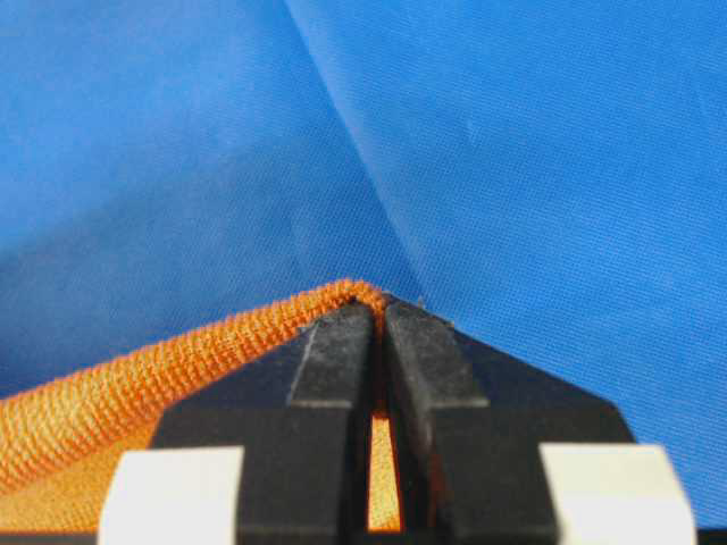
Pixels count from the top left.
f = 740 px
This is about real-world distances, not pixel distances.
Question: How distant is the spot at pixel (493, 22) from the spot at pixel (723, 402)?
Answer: Measured point to point, the spot at pixel (723, 402) and the spot at pixel (493, 22) are 0.157 m apart.

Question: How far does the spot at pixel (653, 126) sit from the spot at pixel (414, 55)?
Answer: Between the spot at pixel (414, 55) and the spot at pixel (653, 126), the distance is 0.090 m.

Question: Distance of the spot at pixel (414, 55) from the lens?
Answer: The spot at pixel (414, 55) sits 0.272 m from the camera.

